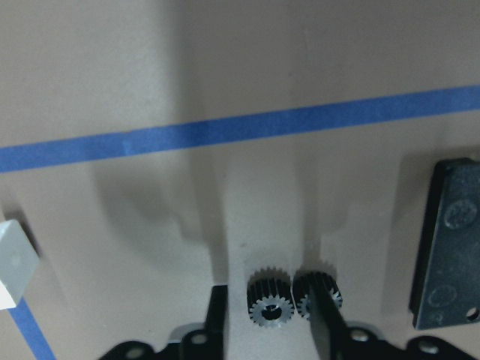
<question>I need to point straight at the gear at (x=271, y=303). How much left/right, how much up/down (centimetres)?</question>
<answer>About 0.1 centimeters right and 0.3 centimeters up.</answer>
